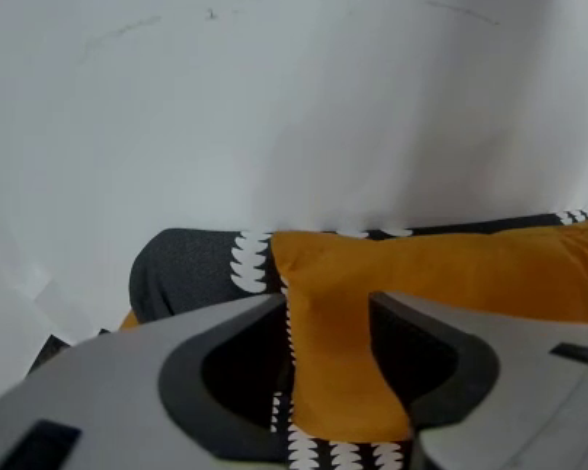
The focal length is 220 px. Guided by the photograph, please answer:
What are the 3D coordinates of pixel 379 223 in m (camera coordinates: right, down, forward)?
(0.119, -0.014, 0.293)

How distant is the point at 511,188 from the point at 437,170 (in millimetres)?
156

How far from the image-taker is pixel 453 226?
0.29m

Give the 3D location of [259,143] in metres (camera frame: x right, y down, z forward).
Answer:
(-0.039, -0.100, 0.226)

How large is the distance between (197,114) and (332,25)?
0.17 metres

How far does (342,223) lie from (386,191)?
0.07 meters

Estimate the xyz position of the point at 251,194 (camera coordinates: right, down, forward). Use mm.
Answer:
(-55, -51, 272)

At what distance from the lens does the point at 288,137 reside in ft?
0.72

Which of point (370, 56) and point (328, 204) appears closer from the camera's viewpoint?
point (370, 56)

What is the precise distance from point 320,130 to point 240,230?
0.18 meters

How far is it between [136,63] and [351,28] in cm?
23.5

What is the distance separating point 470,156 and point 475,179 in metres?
0.04

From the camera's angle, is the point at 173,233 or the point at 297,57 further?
the point at 173,233

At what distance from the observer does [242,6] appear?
0.13m

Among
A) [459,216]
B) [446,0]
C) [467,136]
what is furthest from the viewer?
[459,216]

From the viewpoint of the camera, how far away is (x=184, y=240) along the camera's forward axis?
0.30 m

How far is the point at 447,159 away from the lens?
0.23 metres

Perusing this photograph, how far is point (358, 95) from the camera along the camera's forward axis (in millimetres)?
186

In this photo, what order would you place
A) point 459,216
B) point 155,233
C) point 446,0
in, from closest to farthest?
point 446,0, point 459,216, point 155,233

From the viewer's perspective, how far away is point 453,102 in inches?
7.01

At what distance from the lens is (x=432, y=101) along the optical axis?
181 millimetres

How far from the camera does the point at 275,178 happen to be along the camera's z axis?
0.837 ft

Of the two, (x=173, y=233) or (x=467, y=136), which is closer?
(x=467, y=136)
